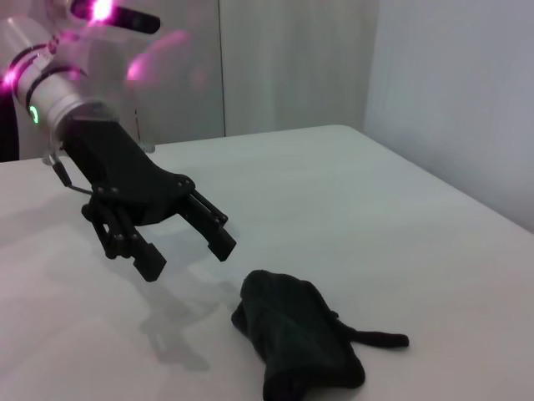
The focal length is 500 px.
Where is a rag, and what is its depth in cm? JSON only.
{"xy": [300, 342], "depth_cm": 34.5}
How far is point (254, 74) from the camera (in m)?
1.64
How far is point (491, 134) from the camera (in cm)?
63.7
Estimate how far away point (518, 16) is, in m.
0.58
